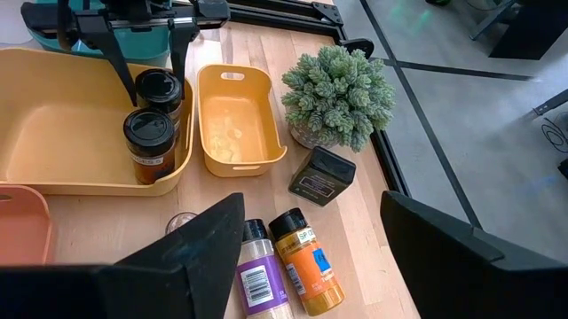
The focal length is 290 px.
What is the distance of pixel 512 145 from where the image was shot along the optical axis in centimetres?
209.7

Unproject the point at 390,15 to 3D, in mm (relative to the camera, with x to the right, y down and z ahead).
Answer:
(948, -1288, 2568)

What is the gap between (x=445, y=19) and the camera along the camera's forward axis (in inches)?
112.36

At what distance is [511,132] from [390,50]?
43.66 inches

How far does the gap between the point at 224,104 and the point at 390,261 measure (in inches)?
13.07

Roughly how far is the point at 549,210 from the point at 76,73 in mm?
2522

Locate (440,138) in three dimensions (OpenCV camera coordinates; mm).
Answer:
(1031, -140, 1897)

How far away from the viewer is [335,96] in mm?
357

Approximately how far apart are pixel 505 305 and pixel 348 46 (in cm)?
57.2

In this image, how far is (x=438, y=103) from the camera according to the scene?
2.102 m

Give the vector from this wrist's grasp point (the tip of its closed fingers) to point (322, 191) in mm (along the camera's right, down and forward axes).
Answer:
(40, 23, 272)

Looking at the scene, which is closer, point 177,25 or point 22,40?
point 177,25

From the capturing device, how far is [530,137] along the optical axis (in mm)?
2221

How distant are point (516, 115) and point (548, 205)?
0.809 m

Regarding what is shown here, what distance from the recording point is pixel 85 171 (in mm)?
333

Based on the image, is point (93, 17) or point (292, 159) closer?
point (93, 17)

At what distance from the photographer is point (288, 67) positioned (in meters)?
0.523

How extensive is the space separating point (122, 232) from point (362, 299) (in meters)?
0.298

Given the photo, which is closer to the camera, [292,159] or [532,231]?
[292,159]

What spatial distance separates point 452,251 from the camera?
0.227 feet

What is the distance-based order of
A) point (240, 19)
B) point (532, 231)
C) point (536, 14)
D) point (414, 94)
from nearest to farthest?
point (240, 19), point (532, 231), point (414, 94), point (536, 14)

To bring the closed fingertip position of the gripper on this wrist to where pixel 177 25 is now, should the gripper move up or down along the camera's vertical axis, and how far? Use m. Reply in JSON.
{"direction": "up", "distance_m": 0.158}

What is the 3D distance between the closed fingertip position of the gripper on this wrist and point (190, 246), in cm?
5.3

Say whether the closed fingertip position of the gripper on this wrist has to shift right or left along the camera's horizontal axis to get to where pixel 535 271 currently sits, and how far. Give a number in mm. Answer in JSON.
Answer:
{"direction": "right", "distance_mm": 33}

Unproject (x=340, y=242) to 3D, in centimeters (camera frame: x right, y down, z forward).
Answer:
(7.7, 11.3, 39.7)

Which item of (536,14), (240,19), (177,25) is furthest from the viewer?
(536,14)

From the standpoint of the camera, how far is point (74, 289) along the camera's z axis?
3.6cm
